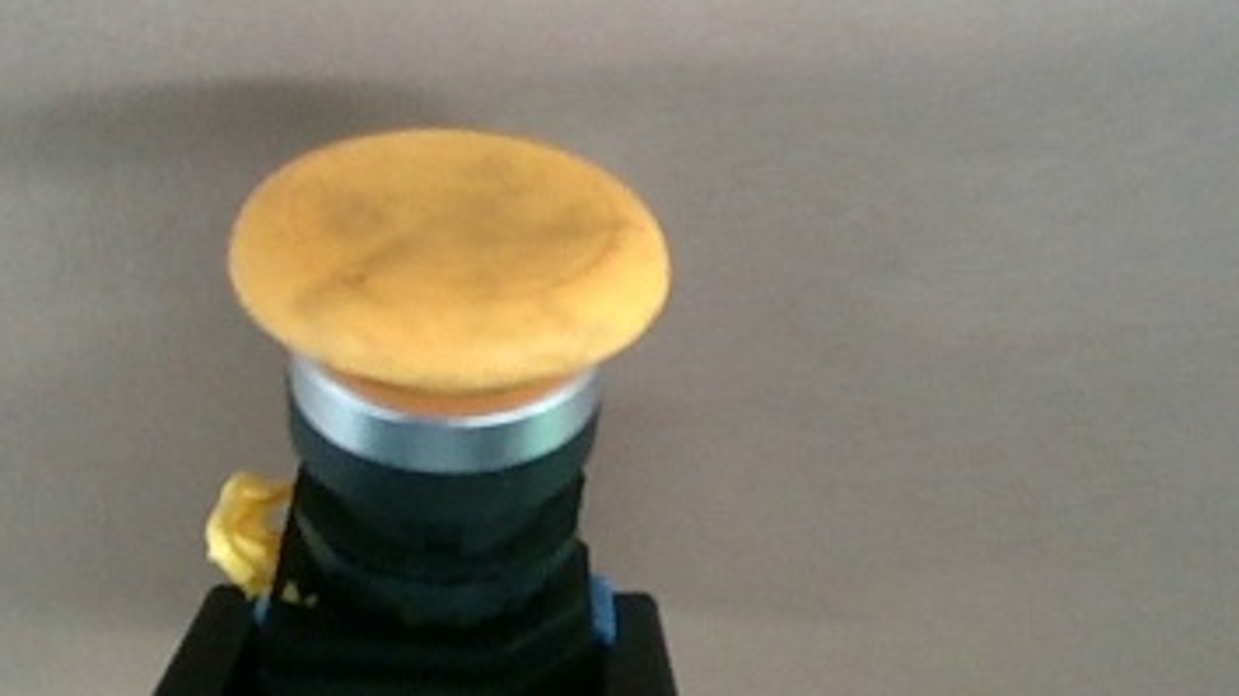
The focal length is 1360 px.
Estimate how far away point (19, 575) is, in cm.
19.8
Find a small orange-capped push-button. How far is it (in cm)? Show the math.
Position in the image: (460, 271)
Edge pixels: (232, 272), (666, 272)
Size in the image = 666 - 232 = 434 px
Actual size ~ 3.8 cm
Depth = focal length * actual size / size in the image = 1360 * 3.8 / 434 = 11.9 cm
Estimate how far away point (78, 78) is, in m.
0.17
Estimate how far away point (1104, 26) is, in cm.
16.6
